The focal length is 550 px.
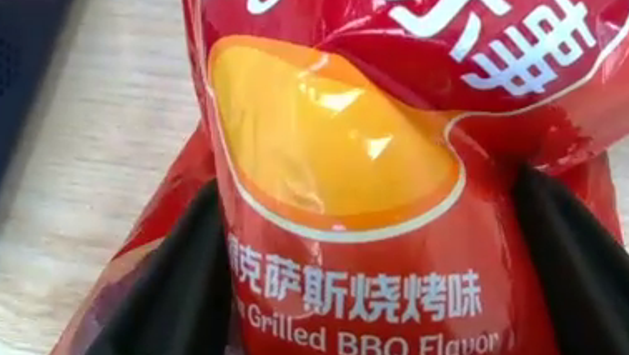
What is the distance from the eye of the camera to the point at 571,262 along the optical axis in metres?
0.088

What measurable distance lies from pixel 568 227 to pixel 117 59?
140 mm

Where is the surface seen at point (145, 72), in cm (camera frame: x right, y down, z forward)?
(-5.2, -3.2, 17.3)

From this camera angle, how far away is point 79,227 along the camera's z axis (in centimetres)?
16.3

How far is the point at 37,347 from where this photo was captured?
0.157 meters

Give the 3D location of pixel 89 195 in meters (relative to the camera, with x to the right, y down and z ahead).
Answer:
(-0.067, 0.006, 0.165)

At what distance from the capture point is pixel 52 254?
0.532ft

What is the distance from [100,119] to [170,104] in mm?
22

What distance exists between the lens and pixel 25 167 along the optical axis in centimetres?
16.8

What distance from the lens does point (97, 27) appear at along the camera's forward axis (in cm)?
17.6

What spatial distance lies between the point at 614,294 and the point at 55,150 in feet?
0.507

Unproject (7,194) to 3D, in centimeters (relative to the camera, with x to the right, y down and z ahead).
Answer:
(-9.2, 0.5, 16.6)

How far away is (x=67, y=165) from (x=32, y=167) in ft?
0.035

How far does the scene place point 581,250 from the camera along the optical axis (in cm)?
9.1

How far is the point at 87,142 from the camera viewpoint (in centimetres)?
16.9

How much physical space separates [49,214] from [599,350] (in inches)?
5.92

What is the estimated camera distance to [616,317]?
0.263 feet
